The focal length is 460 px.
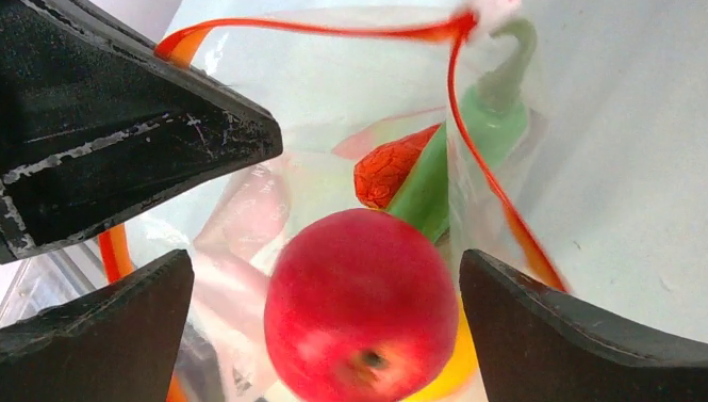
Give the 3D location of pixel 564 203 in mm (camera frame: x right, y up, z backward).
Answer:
(147, -2, -328)

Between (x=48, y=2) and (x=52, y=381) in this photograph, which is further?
(x=48, y=2)

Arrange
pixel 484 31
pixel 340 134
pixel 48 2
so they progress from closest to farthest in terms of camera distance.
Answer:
pixel 48 2, pixel 484 31, pixel 340 134

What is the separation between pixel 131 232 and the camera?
1.755 feet

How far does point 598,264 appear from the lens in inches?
12.21

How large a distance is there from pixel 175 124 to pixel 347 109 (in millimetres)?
313

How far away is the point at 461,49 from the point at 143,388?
1.189ft

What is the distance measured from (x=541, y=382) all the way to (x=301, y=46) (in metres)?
0.439

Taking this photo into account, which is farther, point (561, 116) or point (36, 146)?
point (561, 116)

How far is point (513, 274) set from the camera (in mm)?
121

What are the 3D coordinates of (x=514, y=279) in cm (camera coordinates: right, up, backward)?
(4.0, -2.0, -11.6)

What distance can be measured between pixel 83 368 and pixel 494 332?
96mm

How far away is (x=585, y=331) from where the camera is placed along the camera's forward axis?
85 millimetres

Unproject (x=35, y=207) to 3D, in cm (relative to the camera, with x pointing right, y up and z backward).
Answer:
(-8.4, -0.2, -11.5)

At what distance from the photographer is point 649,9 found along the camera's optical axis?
334 mm

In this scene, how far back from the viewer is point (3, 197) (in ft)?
0.338

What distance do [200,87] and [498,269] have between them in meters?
0.096

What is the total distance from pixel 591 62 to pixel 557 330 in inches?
12.34

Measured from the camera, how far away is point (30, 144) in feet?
0.357

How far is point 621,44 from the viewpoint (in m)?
0.337

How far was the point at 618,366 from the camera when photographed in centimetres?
7.1

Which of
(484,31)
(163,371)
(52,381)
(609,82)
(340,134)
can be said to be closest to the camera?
(52,381)

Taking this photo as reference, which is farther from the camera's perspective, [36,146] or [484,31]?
[484,31]
